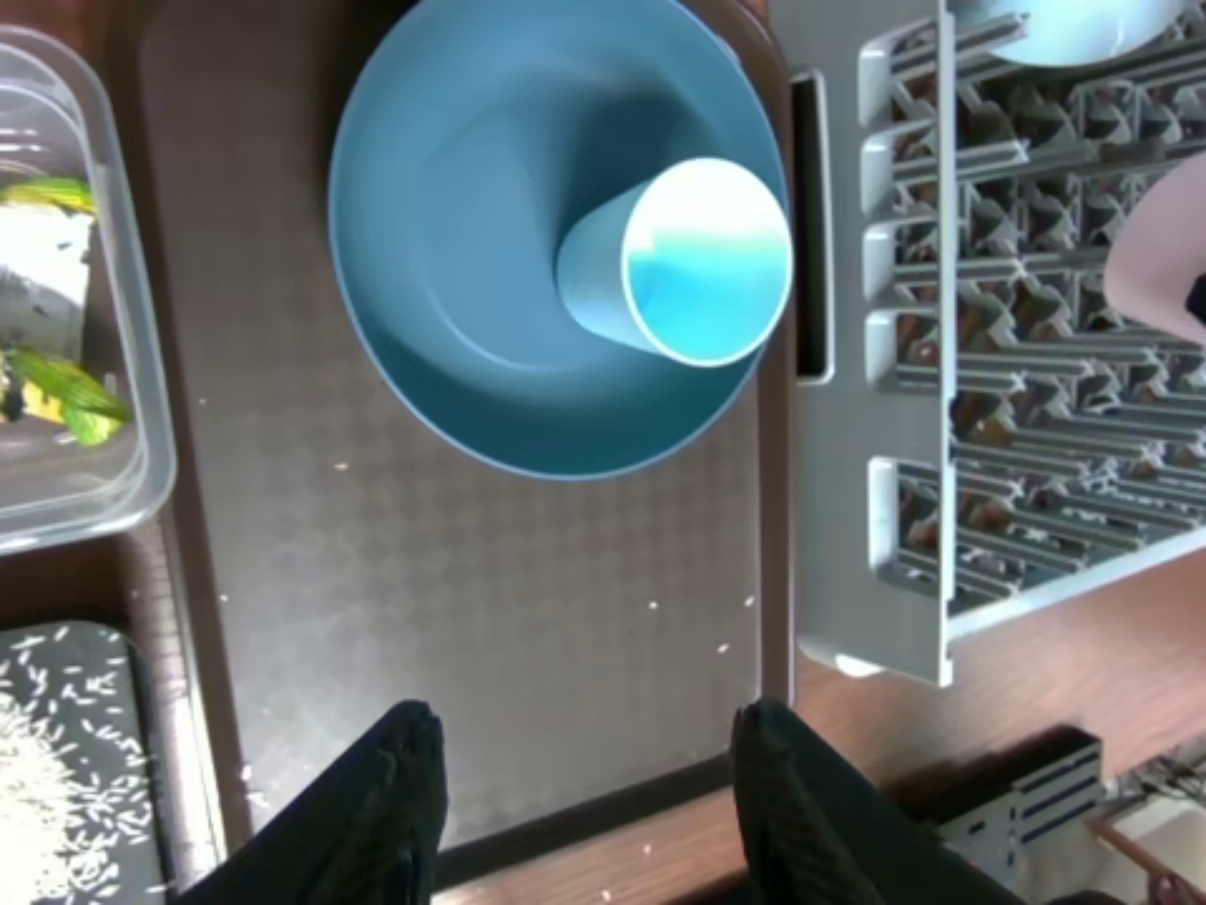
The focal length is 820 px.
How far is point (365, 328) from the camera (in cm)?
29.6
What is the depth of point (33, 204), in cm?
27.1
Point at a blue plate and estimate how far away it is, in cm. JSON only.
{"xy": [533, 101], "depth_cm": 35.5}
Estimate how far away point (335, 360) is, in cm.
33.7
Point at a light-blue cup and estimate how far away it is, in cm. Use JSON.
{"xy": [679, 252], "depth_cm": 34.8}
